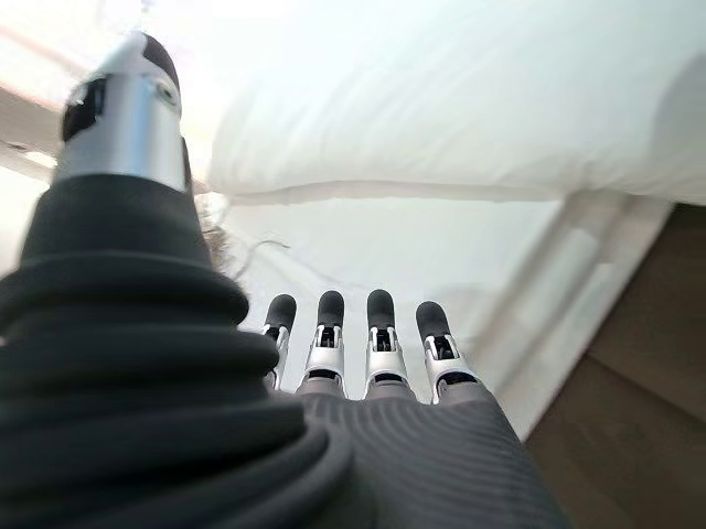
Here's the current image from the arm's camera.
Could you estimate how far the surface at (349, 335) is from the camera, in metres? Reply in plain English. About 0.472 meters.
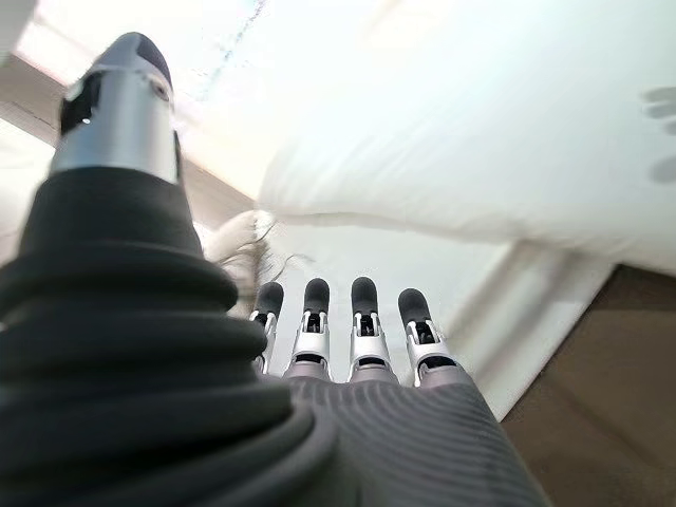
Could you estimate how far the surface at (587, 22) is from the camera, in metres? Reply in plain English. About 0.349 meters.
